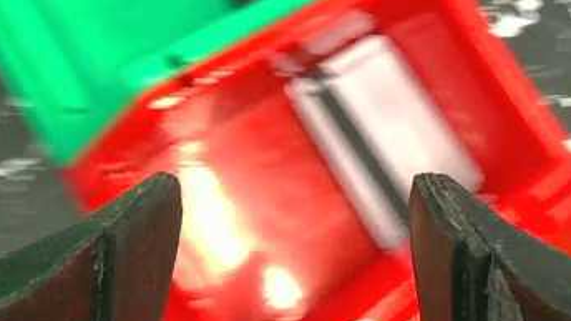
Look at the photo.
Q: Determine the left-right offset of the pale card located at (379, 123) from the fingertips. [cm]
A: right 3.5
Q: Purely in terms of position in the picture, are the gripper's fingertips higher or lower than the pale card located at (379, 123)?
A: lower
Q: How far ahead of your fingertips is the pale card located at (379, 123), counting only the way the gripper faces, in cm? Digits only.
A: 12.1
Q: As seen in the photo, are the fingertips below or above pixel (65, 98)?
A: below
